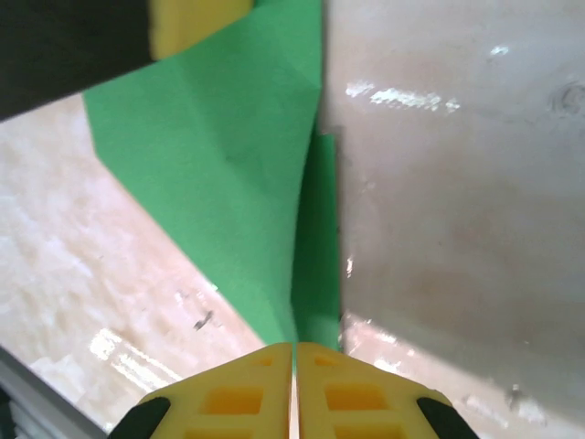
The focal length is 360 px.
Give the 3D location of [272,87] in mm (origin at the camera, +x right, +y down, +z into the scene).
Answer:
(-5, -35, 93)

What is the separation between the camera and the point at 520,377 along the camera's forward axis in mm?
85

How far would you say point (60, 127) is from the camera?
150mm

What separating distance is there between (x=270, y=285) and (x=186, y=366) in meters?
0.068

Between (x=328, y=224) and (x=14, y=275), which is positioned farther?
(x=14, y=275)

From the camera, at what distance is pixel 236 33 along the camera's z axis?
92 millimetres

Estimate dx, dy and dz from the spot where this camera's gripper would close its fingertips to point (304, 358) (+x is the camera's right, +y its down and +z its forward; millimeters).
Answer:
(2, -5, -14)

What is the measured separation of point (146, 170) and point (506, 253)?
0.114 m

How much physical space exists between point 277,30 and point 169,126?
4.8 centimetres

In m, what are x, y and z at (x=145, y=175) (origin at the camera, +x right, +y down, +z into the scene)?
(-0.053, -0.017, 0.129)

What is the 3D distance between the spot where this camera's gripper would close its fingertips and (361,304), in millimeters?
24

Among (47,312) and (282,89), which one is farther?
(47,312)

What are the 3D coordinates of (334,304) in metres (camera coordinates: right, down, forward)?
(0.012, 0.023, 0.105)

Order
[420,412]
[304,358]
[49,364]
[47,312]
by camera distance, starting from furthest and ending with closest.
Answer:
[49,364] → [47,312] → [304,358] → [420,412]

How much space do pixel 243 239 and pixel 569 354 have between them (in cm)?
8.8

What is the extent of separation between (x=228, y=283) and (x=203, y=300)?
0.056ft

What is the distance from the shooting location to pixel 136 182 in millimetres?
134

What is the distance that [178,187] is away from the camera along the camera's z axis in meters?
0.122

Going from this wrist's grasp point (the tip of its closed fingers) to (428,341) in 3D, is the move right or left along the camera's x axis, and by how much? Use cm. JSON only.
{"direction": "right", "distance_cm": 3.5}

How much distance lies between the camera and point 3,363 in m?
0.270

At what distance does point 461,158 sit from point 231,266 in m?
0.078

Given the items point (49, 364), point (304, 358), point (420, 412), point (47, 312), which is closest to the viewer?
point (420, 412)

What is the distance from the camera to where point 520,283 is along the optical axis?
0.080m

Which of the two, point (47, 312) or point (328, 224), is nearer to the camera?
point (328, 224)

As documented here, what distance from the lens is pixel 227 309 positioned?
131 millimetres

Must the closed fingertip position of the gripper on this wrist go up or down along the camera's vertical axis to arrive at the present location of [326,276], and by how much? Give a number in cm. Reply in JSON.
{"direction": "up", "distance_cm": 2.0}

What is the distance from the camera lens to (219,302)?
0.433 ft
